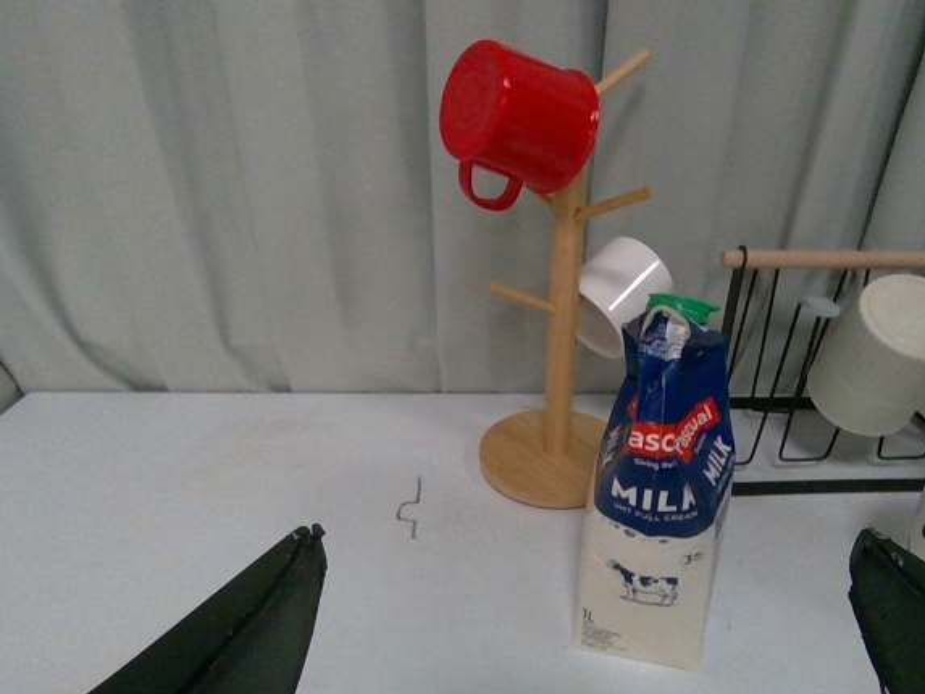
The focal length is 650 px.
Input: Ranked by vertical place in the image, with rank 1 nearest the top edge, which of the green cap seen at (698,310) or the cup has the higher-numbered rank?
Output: the green cap
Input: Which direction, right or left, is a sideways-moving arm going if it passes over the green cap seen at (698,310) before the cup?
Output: left
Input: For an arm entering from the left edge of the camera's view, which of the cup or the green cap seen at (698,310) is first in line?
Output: the cup
